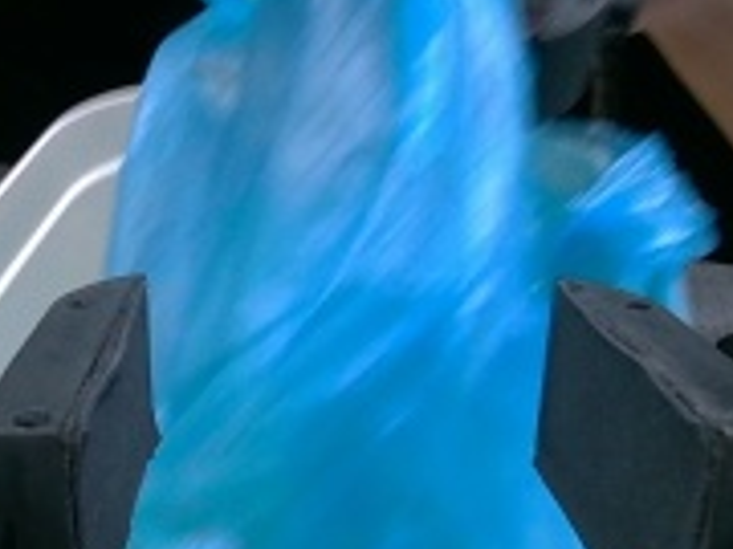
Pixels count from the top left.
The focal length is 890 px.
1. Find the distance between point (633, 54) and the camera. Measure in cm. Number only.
131.2
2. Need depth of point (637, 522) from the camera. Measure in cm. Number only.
8.6
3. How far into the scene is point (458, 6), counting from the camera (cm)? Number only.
14.8
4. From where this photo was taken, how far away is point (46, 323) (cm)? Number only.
9.3
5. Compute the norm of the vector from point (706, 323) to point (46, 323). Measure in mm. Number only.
1603
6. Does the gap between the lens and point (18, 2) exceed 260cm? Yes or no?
No.
